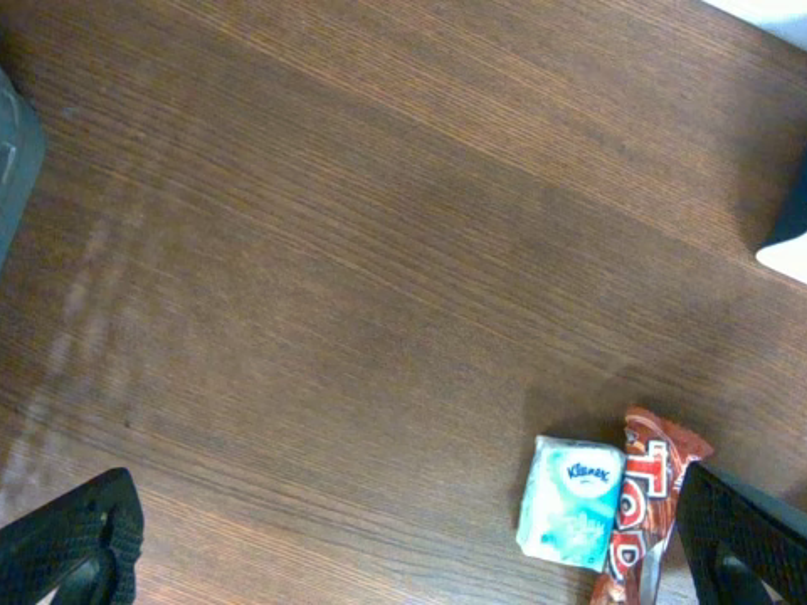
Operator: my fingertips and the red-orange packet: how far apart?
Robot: 11.5 inches
